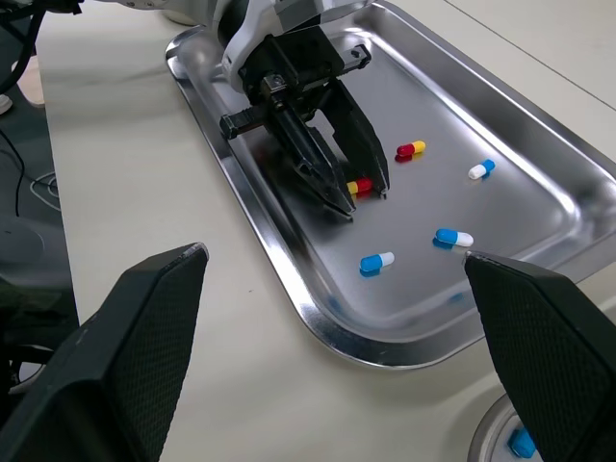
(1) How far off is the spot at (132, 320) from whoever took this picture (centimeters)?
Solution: 6.2 cm.
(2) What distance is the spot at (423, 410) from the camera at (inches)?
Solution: 6.4 in.
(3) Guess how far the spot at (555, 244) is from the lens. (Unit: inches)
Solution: 8.3 in.
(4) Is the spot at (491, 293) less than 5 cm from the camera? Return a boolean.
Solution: False
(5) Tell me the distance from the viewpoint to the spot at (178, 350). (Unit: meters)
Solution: 0.080 m.
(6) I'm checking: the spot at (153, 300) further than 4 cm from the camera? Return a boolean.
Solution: True
